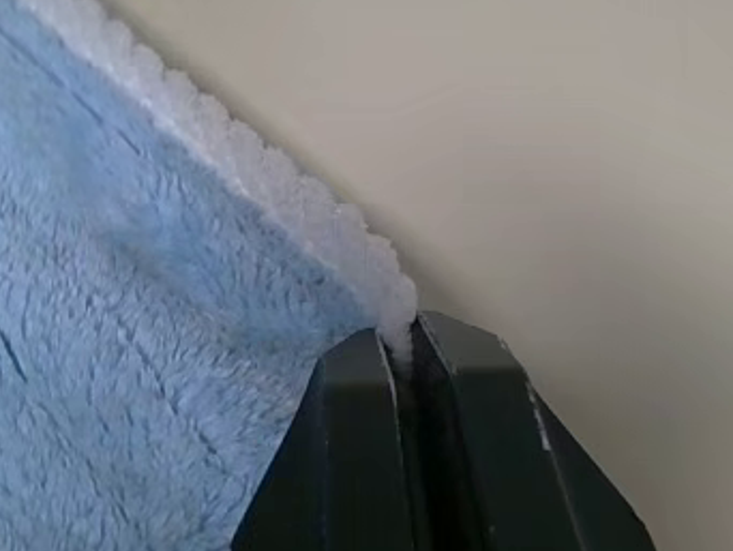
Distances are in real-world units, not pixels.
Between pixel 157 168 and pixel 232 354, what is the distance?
27 millimetres

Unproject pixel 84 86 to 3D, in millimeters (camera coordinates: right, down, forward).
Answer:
(-37, -25, 110)

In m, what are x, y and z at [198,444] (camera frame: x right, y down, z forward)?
(-0.018, 0.018, 0.089)

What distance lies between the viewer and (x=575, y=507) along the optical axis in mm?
64

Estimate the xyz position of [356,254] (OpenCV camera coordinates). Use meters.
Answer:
(-0.001, -0.002, 0.098)

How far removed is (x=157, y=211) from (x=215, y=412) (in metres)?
0.027

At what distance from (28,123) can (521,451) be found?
0.077 metres

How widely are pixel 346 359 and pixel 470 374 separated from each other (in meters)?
0.012

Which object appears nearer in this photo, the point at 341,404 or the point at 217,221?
the point at 341,404

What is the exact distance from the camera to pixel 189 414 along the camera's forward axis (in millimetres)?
91

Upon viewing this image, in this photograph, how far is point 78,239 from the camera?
102 millimetres

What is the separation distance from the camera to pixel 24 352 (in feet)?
0.308

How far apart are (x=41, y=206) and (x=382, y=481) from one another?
0.062m

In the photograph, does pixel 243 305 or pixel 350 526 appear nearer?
pixel 350 526

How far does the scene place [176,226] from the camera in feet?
0.334

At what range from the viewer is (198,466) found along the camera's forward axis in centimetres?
8.8

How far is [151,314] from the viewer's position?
0.098m

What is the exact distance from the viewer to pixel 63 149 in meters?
0.107

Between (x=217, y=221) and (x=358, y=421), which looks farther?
(x=217, y=221)

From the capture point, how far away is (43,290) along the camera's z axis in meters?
0.098
